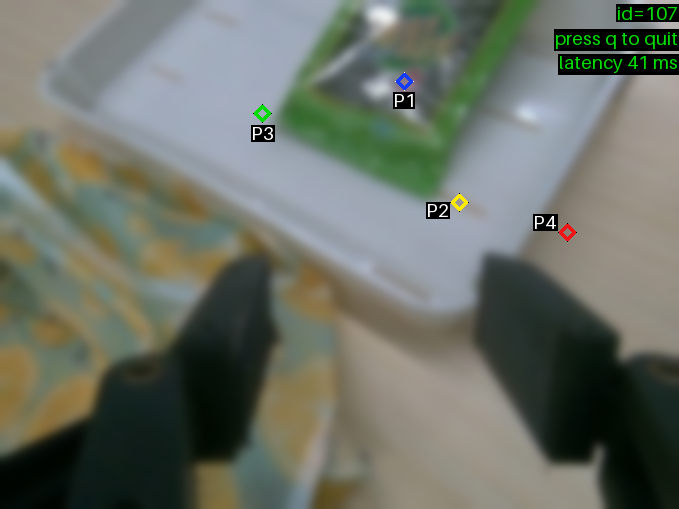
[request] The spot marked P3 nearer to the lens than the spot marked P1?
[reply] Nope
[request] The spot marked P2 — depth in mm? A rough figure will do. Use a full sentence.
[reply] The picture puts the spot marked P2 at a depth of 249 millimetres.
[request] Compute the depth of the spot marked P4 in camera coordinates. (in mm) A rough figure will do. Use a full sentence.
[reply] The spot marked P4 is at a depth of 232 millimetres.
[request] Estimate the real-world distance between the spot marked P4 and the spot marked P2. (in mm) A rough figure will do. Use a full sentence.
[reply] distance from the spot marked P4 to the spot marked P2 is roughly 55 millimetres
